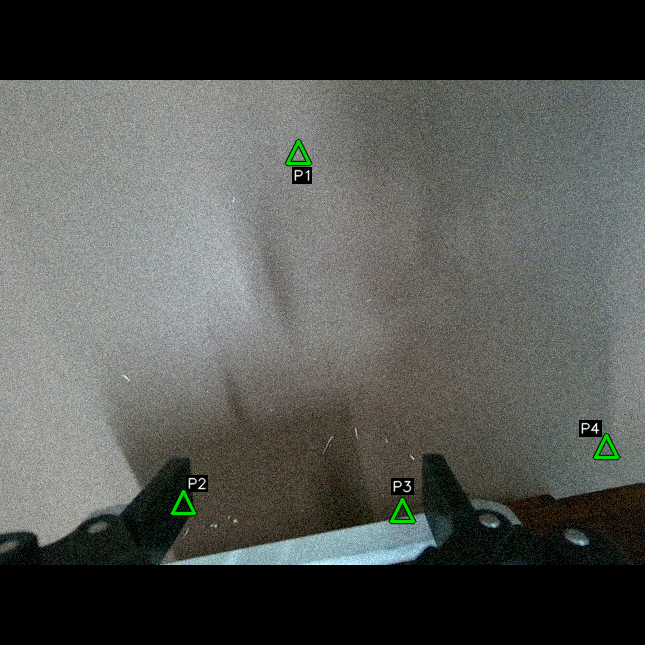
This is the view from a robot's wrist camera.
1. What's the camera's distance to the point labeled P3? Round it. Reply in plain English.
Relative to the camera, the point labeled P3 sits at a depth of 0.31 m.
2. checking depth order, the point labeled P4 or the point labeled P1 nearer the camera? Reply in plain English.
Comparing the point labeled P4 and the point labeled P1, the smaller distance from the camera belongs to the point labeled P1.
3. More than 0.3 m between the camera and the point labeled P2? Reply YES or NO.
NO.
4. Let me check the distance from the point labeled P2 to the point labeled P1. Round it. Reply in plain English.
The direct distance between the point labeled P2 and the point labeled P1 works out to 0.19 m.
